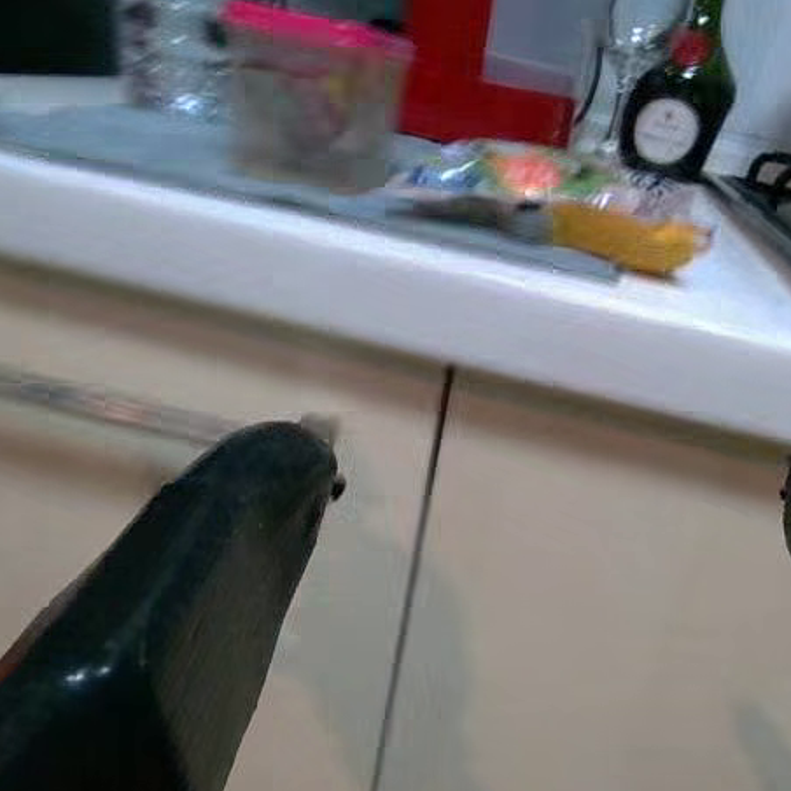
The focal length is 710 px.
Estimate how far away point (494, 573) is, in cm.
31.6
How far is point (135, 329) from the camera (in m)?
0.286
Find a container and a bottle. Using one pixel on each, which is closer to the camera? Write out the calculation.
Container: pixel (315, 88), depth ≈ 27.9 cm
Bottle: pixel (681, 100), depth ≈ 61.5 cm
Depths: 27.9 < 61.5
Answer: container
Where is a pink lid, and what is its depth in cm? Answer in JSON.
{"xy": [254, 16], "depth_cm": 26.9}
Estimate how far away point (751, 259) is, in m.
0.361
